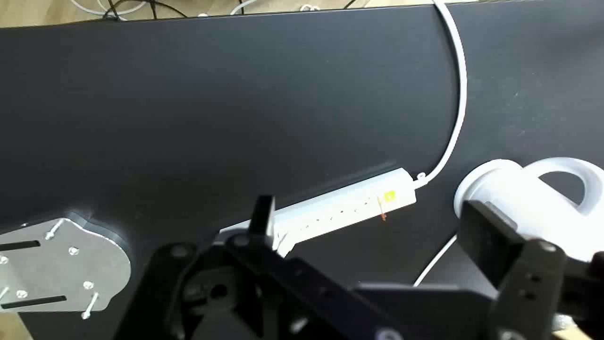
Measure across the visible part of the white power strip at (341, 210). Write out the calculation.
True span: about 6.2 cm
Endpoints: (334, 190), (347, 225)
Apparent span = sqrt((347 - 334)^2 + (225 - 190)^2) = 37 px
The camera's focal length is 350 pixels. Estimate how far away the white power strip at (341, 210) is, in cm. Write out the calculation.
Distance = focal length * true span / apparent span = 350 * 6.2 / 37 = 58.6 cm
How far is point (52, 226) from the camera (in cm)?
51.7
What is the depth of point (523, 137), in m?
0.589
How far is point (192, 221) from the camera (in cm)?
56.2
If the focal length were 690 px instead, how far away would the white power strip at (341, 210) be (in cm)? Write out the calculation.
Distance = focal length * true span / apparent span = 690 * 6.2 / 37 = 115.6 cm
